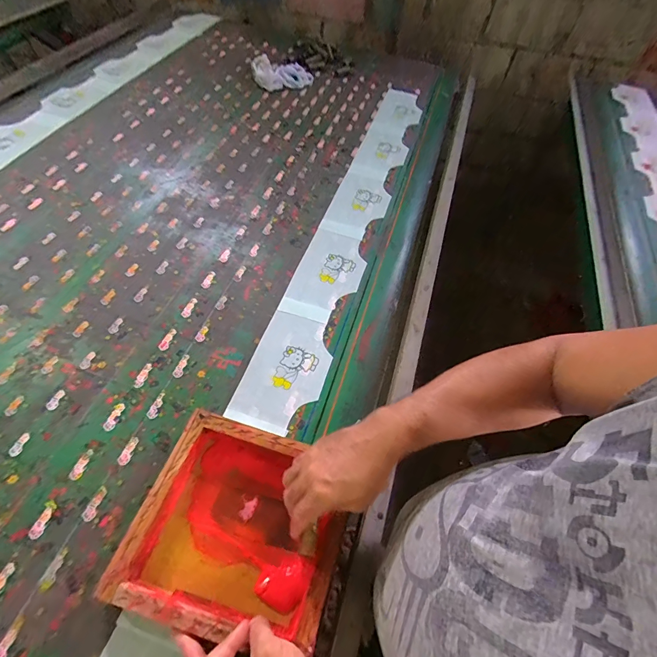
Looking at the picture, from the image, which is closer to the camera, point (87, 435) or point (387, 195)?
point (87, 435)

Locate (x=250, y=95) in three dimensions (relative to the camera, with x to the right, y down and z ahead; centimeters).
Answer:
(-26.0, -77.5, 120.1)

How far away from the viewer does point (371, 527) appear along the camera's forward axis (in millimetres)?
525

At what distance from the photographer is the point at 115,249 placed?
772mm

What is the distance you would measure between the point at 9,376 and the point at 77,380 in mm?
109

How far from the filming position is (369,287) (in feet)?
2.500

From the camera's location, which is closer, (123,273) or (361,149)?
(123,273)

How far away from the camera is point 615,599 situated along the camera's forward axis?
220 millimetres

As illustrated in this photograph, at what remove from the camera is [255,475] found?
533 mm

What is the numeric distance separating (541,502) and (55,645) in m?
0.552

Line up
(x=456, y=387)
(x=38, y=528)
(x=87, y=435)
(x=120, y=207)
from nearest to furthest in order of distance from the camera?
(x=456, y=387) < (x=38, y=528) < (x=87, y=435) < (x=120, y=207)

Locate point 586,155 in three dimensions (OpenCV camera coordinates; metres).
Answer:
(0.792, -0.532, 1.112)

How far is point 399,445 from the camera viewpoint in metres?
0.409

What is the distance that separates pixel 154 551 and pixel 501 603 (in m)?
0.416

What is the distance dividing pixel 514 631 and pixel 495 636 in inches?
0.61

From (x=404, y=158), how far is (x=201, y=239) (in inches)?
24.20

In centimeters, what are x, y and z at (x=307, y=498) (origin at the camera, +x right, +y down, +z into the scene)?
(-2.3, 18.8, 39.9)

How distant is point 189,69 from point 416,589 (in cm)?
157.8

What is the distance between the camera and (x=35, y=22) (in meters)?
1.602

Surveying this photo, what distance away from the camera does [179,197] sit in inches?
34.65

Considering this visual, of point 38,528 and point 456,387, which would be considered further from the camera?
point 38,528

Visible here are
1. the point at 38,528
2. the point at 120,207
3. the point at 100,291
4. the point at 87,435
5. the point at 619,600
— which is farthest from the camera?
the point at 120,207

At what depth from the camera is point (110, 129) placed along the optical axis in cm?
102.6
